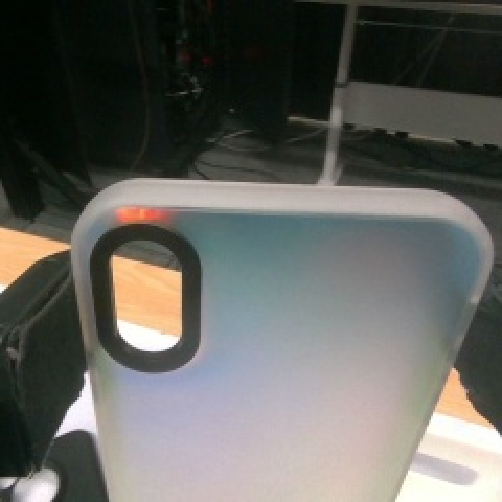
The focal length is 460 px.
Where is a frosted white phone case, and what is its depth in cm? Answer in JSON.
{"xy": [275, 413], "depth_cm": 8.8}
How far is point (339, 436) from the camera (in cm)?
9.1
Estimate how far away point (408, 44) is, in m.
1.56
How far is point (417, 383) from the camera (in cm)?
8.5
